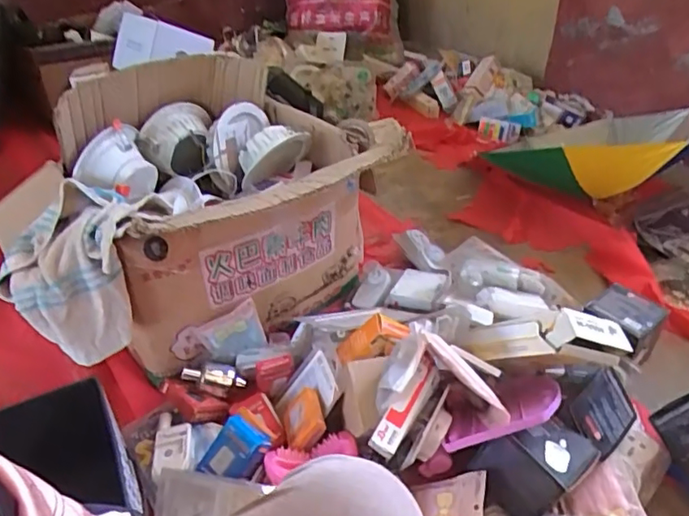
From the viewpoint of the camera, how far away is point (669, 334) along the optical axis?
1.13 meters

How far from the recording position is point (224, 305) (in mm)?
1018

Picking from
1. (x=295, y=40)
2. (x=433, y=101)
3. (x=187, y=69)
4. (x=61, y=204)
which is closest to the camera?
(x=61, y=204)

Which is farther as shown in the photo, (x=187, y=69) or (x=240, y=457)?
(x=187, y=69)

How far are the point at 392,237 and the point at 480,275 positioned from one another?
0.36m

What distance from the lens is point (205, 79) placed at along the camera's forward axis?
1.24 metres

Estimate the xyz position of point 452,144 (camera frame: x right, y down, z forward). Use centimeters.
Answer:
(34.1, -36.2, 183.0)

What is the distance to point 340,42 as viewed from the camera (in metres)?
2.32

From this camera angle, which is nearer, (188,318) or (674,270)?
(188,318)

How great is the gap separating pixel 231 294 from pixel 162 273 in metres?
0.14

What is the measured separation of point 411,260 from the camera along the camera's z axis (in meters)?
1.33

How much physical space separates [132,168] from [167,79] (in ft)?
0.80

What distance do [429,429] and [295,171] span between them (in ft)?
2.08

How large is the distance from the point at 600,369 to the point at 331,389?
41.3cm

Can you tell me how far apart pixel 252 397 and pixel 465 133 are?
46.49 inches

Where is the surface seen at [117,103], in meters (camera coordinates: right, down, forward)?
(-0.448, -0.305, 1.140)

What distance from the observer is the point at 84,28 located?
2264mm

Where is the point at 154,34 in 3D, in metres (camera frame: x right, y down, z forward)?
(-0.471, -0.555, 1.432)

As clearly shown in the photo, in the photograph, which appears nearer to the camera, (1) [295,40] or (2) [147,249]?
(2) [147,249]

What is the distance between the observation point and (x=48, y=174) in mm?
1054

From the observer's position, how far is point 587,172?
1.34 meters

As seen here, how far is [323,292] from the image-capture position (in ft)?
3.94

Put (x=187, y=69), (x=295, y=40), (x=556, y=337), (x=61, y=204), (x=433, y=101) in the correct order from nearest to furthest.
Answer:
(x=556, y=337)
(x=61, y=204)
(x=187, y=69)
(x=433, y=101)
(x=295, y=40)
